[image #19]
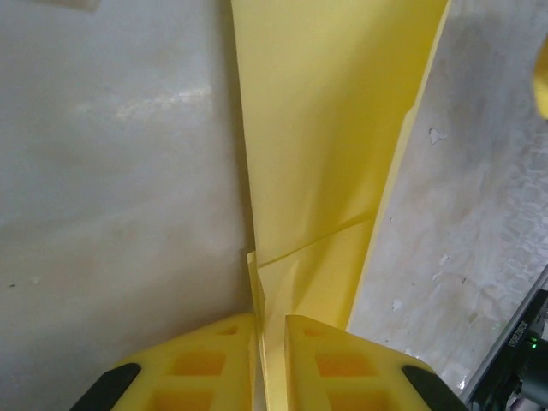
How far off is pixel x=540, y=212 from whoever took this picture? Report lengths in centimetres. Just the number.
31.4
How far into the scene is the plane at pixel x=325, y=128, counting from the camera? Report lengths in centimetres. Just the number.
9.7
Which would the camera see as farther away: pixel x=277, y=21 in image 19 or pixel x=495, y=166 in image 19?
pixel x=495, y=166 in image 19
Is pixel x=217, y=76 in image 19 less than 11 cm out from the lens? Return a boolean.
true
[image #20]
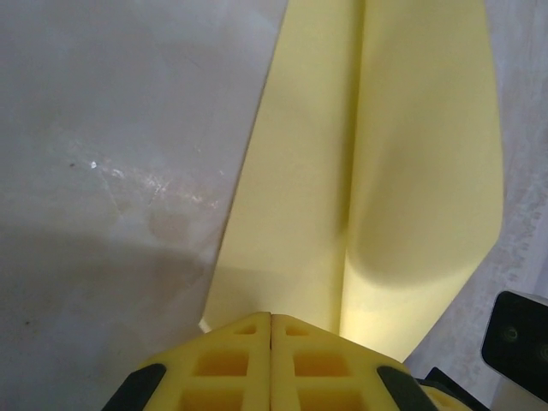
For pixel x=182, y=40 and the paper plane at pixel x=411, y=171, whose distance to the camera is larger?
paper plane at pixel x=411, y=171
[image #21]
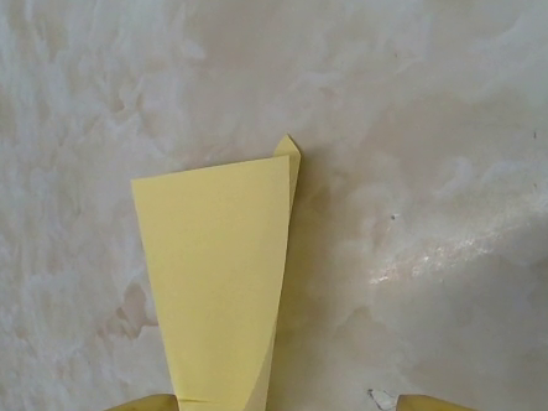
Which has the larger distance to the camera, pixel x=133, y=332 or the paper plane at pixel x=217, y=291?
pixel x=133, y=332
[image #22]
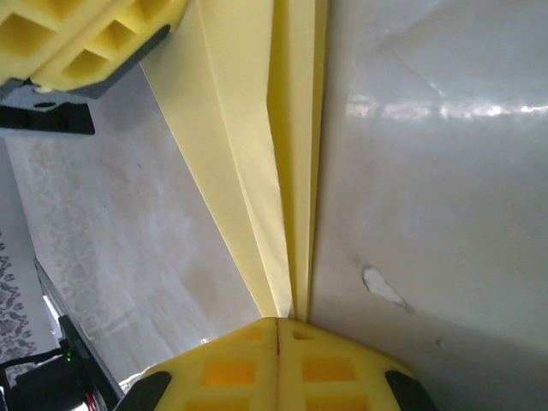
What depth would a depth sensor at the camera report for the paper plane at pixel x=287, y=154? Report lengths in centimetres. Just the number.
7.6
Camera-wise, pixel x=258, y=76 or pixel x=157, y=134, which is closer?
pixel x=258, y=76
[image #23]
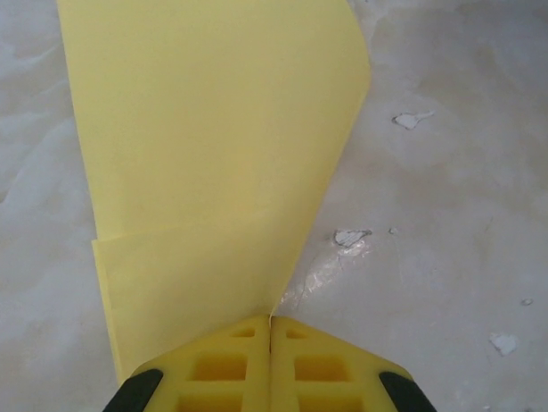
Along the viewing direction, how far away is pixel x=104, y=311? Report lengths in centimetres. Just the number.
9.5
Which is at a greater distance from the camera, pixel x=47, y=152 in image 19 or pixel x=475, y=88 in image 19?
pixel x=475, y=88 in image 19
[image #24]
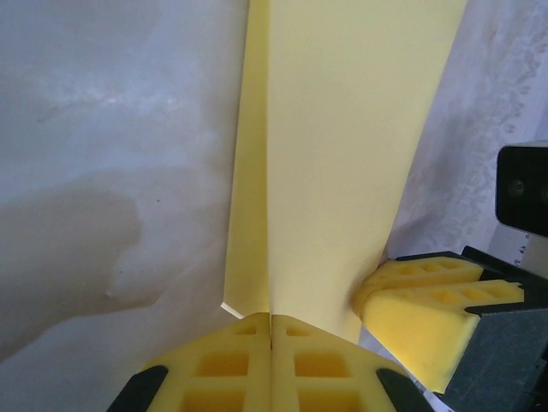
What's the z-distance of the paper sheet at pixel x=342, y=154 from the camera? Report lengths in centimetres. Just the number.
10.1
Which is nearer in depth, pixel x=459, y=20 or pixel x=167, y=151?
pixel x=167, y=151
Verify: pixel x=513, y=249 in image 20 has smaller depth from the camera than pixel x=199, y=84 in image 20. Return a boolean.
false
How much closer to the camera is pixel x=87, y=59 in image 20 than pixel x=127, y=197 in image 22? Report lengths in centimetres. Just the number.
11.1
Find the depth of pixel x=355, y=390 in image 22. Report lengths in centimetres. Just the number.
5.8
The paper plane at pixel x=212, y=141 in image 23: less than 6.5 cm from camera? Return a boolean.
false
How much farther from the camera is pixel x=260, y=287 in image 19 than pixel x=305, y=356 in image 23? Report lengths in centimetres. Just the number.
2.2
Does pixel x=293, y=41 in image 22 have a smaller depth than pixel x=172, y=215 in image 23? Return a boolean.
true
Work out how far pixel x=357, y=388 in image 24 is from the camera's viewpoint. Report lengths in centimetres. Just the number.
5.9
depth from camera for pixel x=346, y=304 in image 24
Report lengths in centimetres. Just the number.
14.6
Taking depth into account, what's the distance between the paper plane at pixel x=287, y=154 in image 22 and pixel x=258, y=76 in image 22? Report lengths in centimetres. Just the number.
1.9
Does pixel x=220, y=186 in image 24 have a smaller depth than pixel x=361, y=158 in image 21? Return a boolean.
true
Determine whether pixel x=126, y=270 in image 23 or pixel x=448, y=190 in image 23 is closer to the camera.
pixel x=126, y=270 in image 23
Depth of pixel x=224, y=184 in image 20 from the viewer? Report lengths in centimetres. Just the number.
7.9
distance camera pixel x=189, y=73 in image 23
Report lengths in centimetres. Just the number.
11.9
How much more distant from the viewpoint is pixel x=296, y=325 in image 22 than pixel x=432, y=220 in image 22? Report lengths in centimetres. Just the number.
2.7
